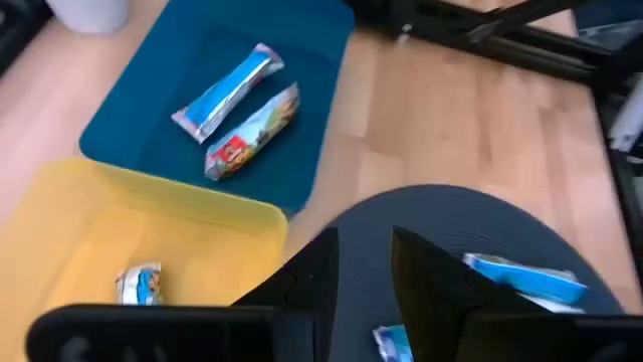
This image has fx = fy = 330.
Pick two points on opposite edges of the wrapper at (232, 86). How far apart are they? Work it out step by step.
Actual span ≈ 13.3 cm
Edge pixels: (186, 130), (272, 49)
Span in pixels = √((272 − 186)² + (130 − 49)²) = 118 px
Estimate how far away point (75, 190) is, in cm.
25.9
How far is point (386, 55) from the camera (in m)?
0.442
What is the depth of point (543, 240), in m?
0.357
